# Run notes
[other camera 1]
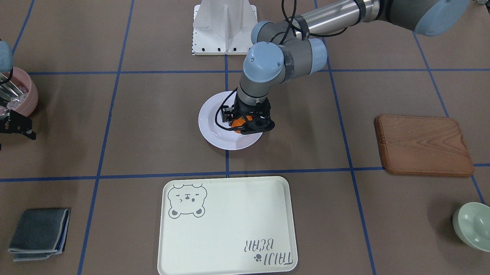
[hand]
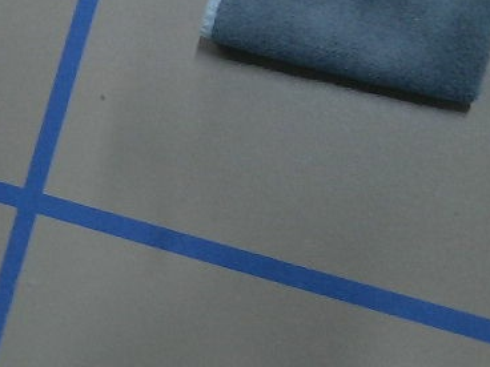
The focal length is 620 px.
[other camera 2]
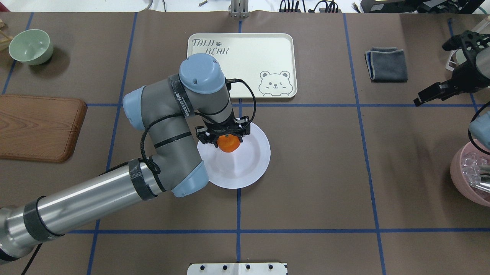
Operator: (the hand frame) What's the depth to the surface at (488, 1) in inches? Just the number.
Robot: 10.6
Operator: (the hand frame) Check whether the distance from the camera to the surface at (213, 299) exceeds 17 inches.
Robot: Nope.
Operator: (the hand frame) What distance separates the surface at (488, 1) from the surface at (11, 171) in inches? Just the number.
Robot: 8.9
